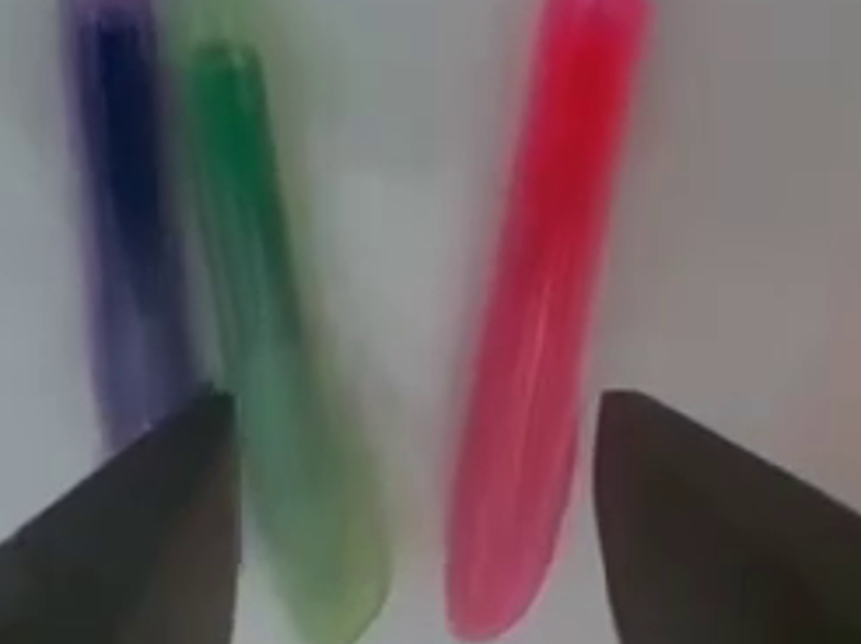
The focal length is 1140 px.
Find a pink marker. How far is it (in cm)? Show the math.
Location: (544, 278)
Opposite edges: (489, 278), (593, 295)
Size in pixels = √((593 − 489)² + (295 − 278)²) = 105 px
Actual size ≈ 1.2 cm
Depth = focal length × actual size / size in pixels = 1140 × 1.2 / 105 = 13.0 cm
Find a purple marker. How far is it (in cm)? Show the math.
Location: (124, 190)
Opposite edges: (83, 195), (170, 184)
Size in pixels = √((170 − 83)² + (195 − 184)²) = 88 px
Actual size ≈ 1.0 cm
Depth = focal length × actual size / size in pixels = 1140 × 1.0 / 88 = 13.0 cm
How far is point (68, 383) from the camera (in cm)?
14.2
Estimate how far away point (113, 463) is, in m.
0.087
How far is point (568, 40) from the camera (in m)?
0.121
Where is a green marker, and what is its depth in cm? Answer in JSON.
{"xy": [267, 313], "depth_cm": 13.5}
